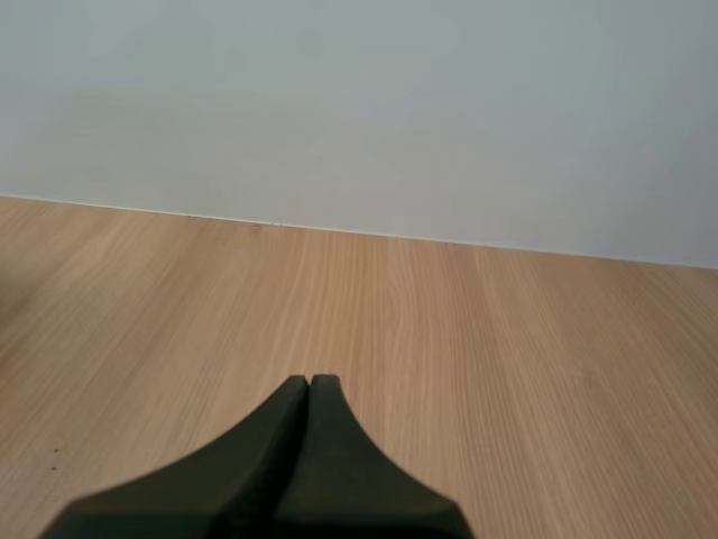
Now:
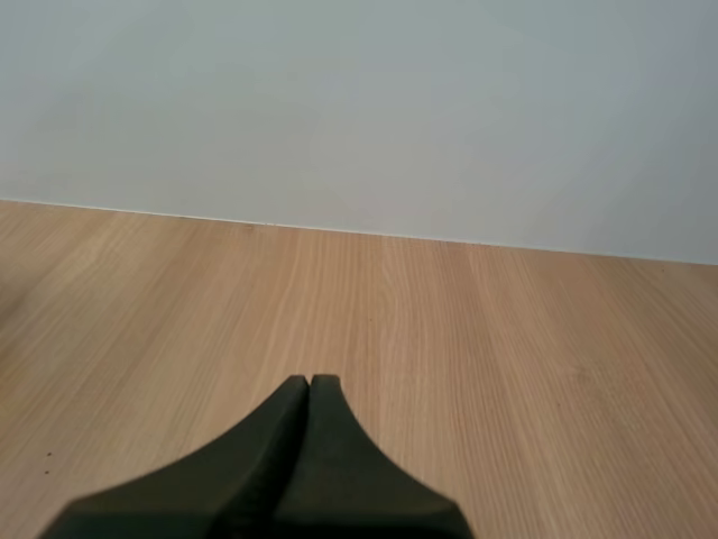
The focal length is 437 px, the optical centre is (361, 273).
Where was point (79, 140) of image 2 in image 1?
[87, 139]
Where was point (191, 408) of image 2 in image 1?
[196, 406]
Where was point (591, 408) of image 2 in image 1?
[597, 411]
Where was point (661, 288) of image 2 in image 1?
[668, 292]
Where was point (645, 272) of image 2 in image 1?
[652, 276]
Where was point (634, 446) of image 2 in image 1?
[640, 450]
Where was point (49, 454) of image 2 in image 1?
[56, 450]
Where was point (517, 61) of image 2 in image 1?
[526, 63]
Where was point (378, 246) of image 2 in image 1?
[384, 247]
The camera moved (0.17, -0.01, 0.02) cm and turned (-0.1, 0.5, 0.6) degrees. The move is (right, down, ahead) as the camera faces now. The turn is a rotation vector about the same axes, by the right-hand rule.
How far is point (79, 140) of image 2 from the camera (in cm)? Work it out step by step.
Same point in image 1: (87, 139)
Lens distortion: small
With the camera's turn undone = (87, 139) rotated by (0.1, -0.5, -0.6) degrees = (80, 140)
Disparity in x = 80 − 79 = 1 px, too small to triangulate
Depth ≈ 39.3 cm
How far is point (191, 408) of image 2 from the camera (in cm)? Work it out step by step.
Same point in image 1: (196, 406)
Lens distortion: small
With the camera's turn undone = (196, 406) rotated by (0.1, -0.5, -0.6) degrees = (193, 407)
Disparity in x = 193 − 191 = 2 px, too small to triangulate
Depth ≈ 25.6 cm
